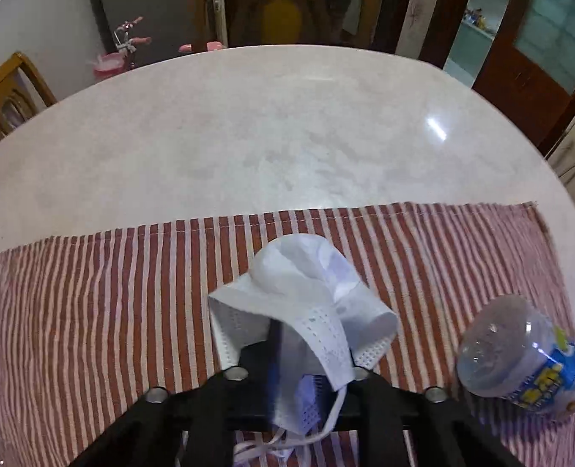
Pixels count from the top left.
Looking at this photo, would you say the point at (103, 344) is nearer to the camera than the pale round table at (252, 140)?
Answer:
yes
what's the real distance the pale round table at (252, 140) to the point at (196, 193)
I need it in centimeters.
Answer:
approximately 6.6 centimeters
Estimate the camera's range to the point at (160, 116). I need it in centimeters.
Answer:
approximately 22.5 centimeters
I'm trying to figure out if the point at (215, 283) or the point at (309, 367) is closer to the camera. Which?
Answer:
the point at (309, 367)
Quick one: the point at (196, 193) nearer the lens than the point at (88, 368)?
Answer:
no
